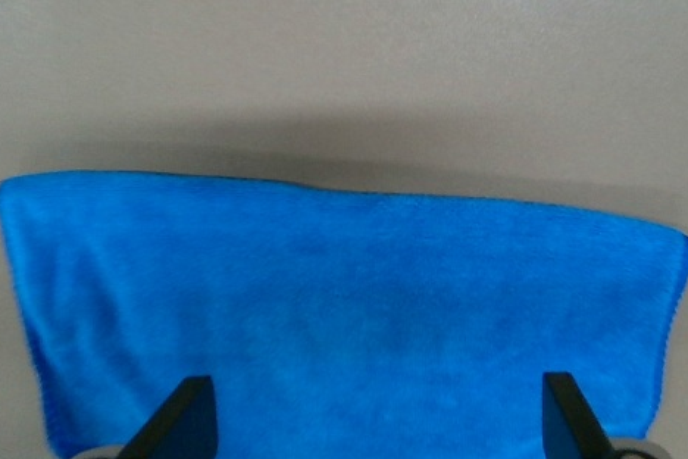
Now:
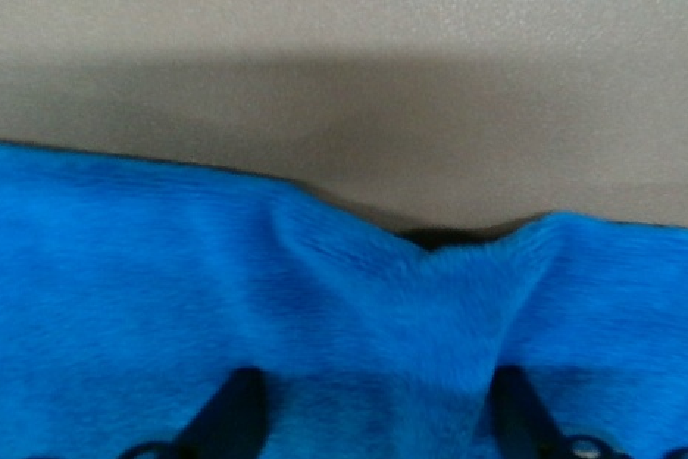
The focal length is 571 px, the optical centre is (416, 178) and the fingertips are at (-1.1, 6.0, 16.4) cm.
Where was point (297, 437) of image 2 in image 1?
[317, 329]
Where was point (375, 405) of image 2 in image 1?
[359, 307]
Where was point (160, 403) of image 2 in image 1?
[238, 314]
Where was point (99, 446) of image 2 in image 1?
[206, 341]
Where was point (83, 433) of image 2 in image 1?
[197, 333]
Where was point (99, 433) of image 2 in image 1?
[205, 333]
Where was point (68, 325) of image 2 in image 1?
[187, 271]
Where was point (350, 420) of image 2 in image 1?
[346, 316]
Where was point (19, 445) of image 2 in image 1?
[162, 343]
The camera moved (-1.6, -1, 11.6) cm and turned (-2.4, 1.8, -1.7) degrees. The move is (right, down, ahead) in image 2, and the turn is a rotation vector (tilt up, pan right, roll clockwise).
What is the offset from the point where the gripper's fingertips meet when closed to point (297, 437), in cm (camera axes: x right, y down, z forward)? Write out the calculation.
Same point in image 1: (317, 329)
Lens distortion: small
Without the rotation = (317, 329) rotated by (2.4, -1.8, 1.7) degrees = (295, 301)
Parallax in y = 301 - 437 = -136 px
Pixels from centre = 301 - 178 = 123 px
Depth = (focal length · move down - pixels from centre · move ahead) / parallax = (571 · (-1) - 123 · 11.6) / (-136) = (-571 - 1426.8) / (-136) = -1997.8 / (-136) = 14.7 cm
Right of the camera = (x - centre x) · depth / focal length = (297 - 416) · 14.7 / 571 = -3.1 cm
Down from the camera = (y - centre y) · depth / focal length = (437 - 178) · 14.7 / 571 = 6.7 cm
Offset = (right, down, depth) - fingertips = (-3.1, 6.7, 14.7) - (-1.1, 6.0, 16.4) = (-2.0, 0.7, -1.7) cm
Between the fingers? maybe
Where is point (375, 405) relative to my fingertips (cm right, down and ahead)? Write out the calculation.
Same point in image 1: (359, 307)
Lens distortion: small
Without the rotation = (359, 307) rotated by (2.4, -1.8, 1.7) degrees = (338, 281)
Parallax in y = 281 - 405 = -124 px
Pixels from centre = 281 - 178 = 103 px
Depth = (focal length · move down - pixels from centre · move ahead) / parallax = (571 · (-1) - 103 · 11.6) / (-124) = (-571 - 1194.8) / (-124) = -1765.8 / (-124) = 14.2 cm
Right of the camera = (x - centre x) · depth / focal length = (375 - 416) · 14.2 / 571 = -1.0 cm
Down from the camera = (y - centre y) · depth / focal length = (405 - 178) · 14.2 / 571 = 5.6 cm
Offset = (right, down, depth) - fingertips = (-1.0, 5.6, 14.2) - (-1.1, 6.0, 16.4) = (0.1, -0.4, -2.2) cm
Between the fingers? yes
